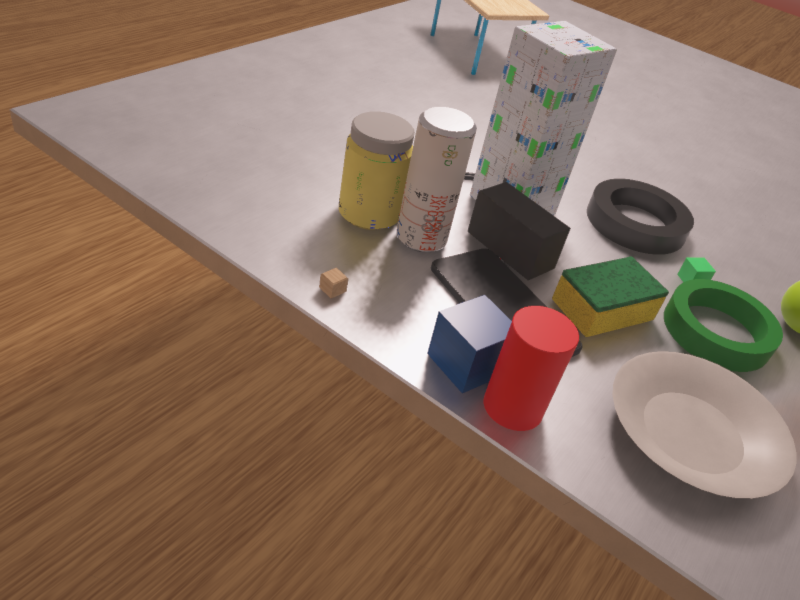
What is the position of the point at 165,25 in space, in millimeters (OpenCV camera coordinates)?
(-872, -1020, 2599)

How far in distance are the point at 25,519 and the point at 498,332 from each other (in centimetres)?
92.3

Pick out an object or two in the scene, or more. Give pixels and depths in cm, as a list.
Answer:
- can (435,178): 63.5 cm

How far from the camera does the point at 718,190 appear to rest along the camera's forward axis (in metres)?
0.90

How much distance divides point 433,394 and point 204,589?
70.6 cm

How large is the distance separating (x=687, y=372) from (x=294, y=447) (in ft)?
2.75

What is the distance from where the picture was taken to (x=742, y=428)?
1.886ft

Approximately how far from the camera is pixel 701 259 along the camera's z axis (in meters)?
0.73

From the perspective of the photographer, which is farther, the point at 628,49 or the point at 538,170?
the point at 628,49

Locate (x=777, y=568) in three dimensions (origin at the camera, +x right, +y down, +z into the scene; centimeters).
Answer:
(26.3, 18.7, 48.6)

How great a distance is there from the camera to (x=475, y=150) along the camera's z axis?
87.3 cm

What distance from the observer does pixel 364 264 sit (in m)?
0.67

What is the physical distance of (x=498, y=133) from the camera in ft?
2.38

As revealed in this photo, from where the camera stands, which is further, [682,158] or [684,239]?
[682,158]

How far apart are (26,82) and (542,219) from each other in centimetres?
200.5

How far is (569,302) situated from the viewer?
0.65 metres

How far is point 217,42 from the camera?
100.86 inches

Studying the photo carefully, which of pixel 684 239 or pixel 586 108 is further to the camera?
pixel 684 239
